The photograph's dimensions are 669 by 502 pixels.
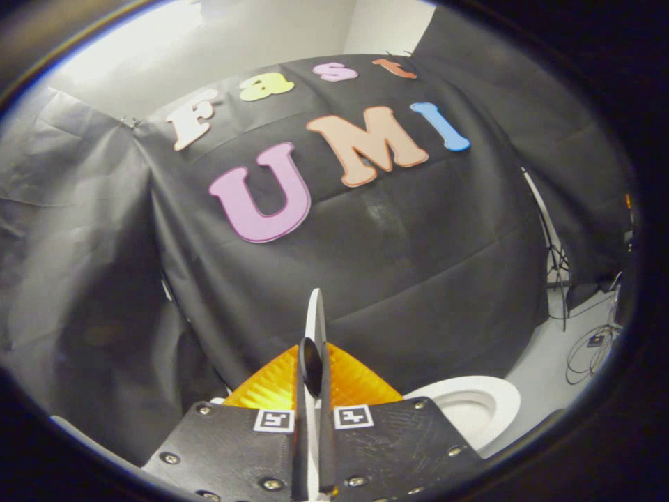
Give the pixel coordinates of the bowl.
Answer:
(472,408)

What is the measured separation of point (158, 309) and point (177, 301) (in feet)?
0.351

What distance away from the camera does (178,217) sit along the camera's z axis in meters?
0.657

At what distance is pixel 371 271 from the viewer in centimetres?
67.3

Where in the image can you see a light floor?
[555,362]

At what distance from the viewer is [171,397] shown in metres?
0.320

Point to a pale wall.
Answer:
(249, 42)

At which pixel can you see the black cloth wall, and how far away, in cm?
[416, 279], 67.1 cm

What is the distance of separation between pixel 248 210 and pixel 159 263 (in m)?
0.366

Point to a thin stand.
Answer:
[557, 268]

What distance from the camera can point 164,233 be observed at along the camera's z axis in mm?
604

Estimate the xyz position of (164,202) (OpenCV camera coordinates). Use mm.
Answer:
(-605, -212, 644)

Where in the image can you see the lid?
(316,317)

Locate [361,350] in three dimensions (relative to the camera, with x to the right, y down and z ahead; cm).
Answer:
(9.0, 35.0, 64.5)

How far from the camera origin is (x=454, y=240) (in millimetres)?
686

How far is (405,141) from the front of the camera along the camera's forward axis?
71.7 centimetres

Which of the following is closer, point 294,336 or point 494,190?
point 294,336

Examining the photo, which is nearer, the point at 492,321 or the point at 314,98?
the point at 492,321

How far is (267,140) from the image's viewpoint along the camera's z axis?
695mm

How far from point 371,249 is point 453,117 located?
834 mm

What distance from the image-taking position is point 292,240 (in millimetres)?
678

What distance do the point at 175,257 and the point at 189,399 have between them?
0.499m
